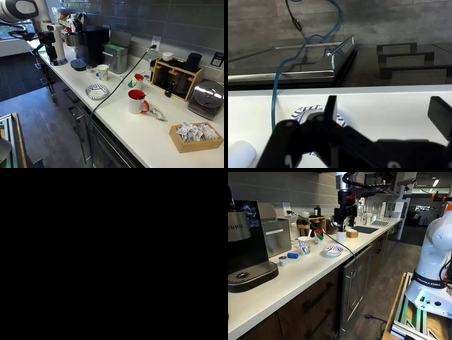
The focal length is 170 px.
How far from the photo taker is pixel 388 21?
4.356ft

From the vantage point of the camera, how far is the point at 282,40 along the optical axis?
166.3 cm

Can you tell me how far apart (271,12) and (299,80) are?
4.602 feet

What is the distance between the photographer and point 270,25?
163.5cm

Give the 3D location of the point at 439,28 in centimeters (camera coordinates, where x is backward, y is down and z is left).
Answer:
(-125.5, -42.0, -75.7)

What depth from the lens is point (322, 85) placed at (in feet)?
1.466

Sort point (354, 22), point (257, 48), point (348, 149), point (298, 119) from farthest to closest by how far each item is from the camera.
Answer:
point (257, 48)
point (354, 22)
point (298, 119)
point (348, 149)

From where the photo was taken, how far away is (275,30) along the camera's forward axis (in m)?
1.644

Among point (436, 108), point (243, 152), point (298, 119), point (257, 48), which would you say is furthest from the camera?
point (257, 48)

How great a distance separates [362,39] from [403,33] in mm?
330

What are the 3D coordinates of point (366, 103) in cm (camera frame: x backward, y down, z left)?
(-40.5, 4.6, -6.3)

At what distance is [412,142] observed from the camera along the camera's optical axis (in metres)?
0.094

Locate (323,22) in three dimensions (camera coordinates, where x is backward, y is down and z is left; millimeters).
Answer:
(-1516, -538, 147)

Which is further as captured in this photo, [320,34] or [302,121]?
[320,34]

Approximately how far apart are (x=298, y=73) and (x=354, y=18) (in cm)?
109.4

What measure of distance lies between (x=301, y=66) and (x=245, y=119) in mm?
215

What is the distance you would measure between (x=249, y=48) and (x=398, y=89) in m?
1.759

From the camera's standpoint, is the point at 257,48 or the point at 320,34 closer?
the point at 320,34

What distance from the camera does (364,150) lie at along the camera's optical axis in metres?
0.080

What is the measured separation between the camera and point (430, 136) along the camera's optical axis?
407 millimetres

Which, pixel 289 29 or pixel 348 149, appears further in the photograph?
pixel 289 29

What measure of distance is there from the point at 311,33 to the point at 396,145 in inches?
62.12

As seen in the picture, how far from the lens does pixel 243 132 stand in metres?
0.511
